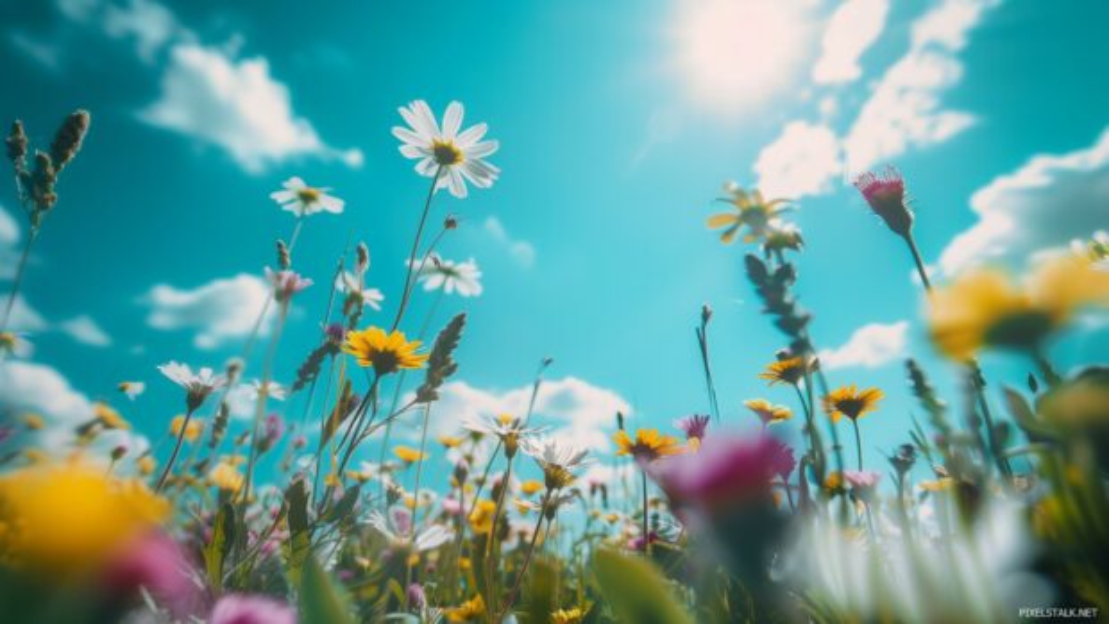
(1) What would the dandelion-like yellow bloom located at (746, 213) measure tip to tip? Round it. Tell me briefly.
Solution: Somewhere around 4 centimetres.
(2) distance from the thin stalk located at (263, 397) to the dandelion-like yellow bloom located at (746, 213)? Round it. Tell me briefly.
Solution: I get 28 centimetres.
(3) Looking at this photo, what's the depth of the thin stalk located at (263, 397)? Round it. Tell me briefly.
Solution: The thin stalk located at (263, 397) sits about 39 centimetres away.
(4) Guess how far the dandelion-like yellow bloom located at (746, 213) is from the lens. Round it. Tell me briefly.
Solution: 36 centimetres or so.
